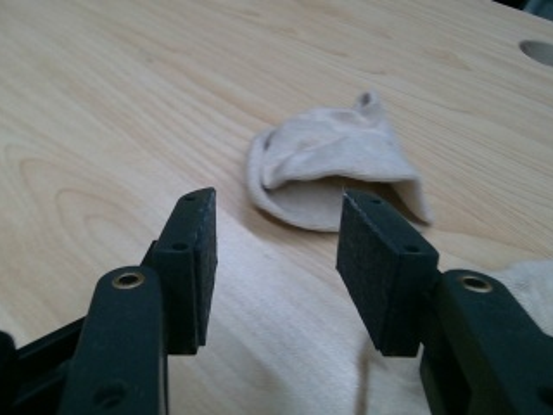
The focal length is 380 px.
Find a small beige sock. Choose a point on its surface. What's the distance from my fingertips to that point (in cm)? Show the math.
Where the fingertips would meet: pixel (278, 229), depth ≈ 11.2 cm
Small beige sock: pixel (330, 151), depth ≈ 17.2 cm
Forward = object depth - fingertip depth = 17.2 - 11.2 = 6.0 cm
Right of the fingertips ≈ 2.9 cm
Down from the fingertips ≈ -3.2 cm
Straight-line distance = sqrt(forward^2 + right^2 + down^2) = sqrt(6.0^2 + 2.9^2 + (-3.2)^2) = 7.4 cm
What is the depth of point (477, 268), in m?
0.169
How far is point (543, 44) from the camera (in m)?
0.341
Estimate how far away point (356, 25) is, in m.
0.322
